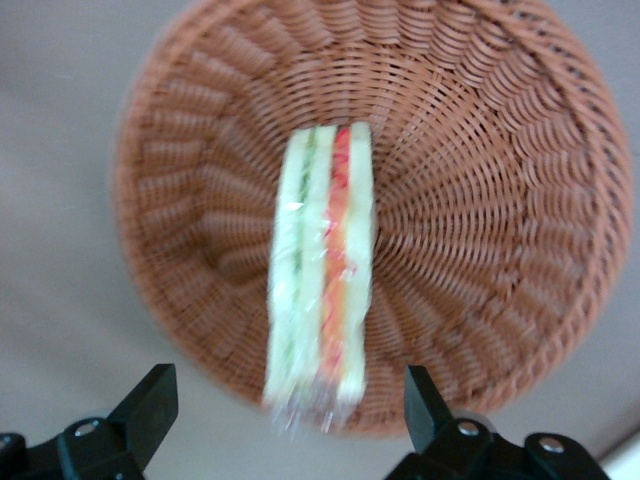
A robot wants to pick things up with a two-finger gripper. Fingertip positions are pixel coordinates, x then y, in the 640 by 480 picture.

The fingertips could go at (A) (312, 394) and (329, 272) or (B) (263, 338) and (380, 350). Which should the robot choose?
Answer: B

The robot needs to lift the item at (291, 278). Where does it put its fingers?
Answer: [[252, 338], [396, 326]]

